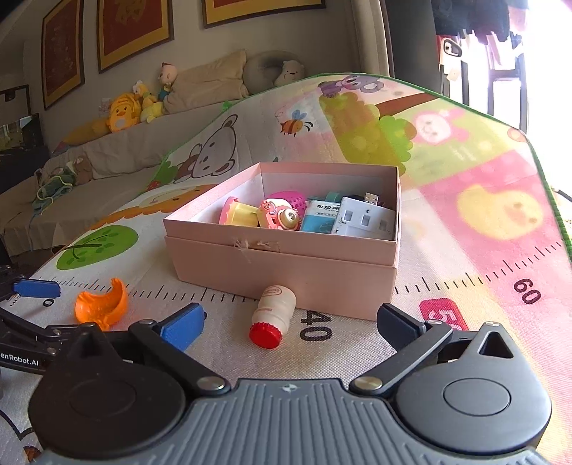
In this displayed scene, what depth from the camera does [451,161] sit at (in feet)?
1.206

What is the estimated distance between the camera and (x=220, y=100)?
1175mm

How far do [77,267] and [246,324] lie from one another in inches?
11.45

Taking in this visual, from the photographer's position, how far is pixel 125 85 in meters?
1.340

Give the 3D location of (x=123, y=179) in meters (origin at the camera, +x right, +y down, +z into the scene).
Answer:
(-0.863, -0.319, 1.164)

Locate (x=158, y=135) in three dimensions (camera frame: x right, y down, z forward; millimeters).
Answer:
(-732, -585, 1273)

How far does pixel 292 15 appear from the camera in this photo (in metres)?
1.072

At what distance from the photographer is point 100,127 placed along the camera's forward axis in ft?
4.428

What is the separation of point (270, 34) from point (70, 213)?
1.374 meters

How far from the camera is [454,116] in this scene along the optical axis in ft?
1.311

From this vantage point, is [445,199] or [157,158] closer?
[445,199]

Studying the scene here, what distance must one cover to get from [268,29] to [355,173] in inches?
53.40

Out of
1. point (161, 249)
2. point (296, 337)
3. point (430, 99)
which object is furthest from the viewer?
point (430, 99)

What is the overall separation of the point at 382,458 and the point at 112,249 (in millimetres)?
408

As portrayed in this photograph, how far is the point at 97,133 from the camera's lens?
4.441ft

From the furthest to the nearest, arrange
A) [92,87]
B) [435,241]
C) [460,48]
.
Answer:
1. [92,87]
2. [460,48]
3. [435,241]

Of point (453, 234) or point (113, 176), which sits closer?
point (453, 234)

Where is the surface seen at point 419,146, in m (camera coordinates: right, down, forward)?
(0.231, -0.167, 0.411)

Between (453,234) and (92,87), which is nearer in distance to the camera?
(453,234)

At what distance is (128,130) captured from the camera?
128.8 cm

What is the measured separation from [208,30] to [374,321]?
67.06 inches

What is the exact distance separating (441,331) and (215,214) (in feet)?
0.858

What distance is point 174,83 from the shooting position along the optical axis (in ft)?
4.047
